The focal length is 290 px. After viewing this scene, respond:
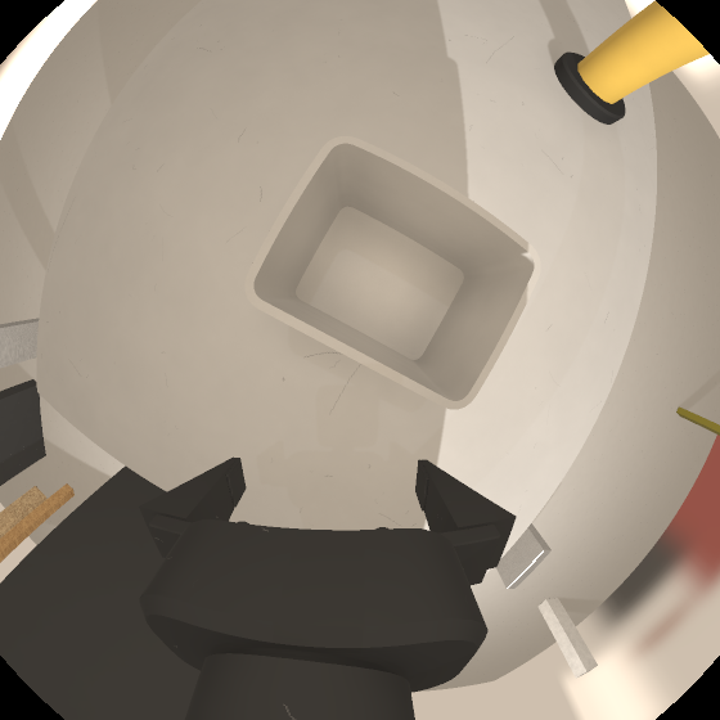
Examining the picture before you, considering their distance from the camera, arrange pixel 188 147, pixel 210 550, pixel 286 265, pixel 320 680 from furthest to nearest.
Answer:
pixel 188 147
pixel 286 265
pixel 210 550
pixel 320 680

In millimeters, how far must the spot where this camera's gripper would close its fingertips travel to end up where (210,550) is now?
73

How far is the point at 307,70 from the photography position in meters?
0.143

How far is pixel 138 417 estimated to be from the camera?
19.6 centimetres

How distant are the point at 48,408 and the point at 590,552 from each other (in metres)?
4.368

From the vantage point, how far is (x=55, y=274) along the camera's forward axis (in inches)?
6.50

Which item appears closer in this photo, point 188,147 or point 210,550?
point 210,550

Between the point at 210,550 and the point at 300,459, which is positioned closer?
the point at 210,550

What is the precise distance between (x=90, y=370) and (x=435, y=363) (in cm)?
29.4

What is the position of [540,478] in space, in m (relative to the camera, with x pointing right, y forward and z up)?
(0.168, 0.218, -0.111)

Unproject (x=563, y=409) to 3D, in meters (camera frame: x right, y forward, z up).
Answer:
(0.175, 0.204, -0.043)

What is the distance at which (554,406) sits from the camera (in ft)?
0.666

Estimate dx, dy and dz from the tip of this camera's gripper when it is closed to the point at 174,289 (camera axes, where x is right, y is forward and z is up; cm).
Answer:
(-12.2, 6.2, 10.1)

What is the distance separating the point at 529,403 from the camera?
0.201 metres

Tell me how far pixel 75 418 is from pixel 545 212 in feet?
1.569

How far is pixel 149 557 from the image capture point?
31.2cm

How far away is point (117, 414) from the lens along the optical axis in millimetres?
195

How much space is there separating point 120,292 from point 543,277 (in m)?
0.333

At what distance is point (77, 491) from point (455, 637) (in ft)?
8.800

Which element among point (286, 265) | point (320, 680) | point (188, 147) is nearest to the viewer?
point (320, 680)

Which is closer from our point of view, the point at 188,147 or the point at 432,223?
the point at 432,223

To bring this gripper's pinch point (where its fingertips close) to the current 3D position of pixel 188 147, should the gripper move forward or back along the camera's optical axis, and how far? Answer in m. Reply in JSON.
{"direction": "forward", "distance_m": 0.039}

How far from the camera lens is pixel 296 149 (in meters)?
0.160

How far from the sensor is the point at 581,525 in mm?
1422

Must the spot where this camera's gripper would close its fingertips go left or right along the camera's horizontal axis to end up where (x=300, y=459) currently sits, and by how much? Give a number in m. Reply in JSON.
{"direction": "left", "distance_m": 0.031}

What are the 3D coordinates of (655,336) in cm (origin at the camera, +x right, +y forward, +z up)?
(187.7, 115.1, 15.1)

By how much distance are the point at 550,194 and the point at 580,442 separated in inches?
8.76
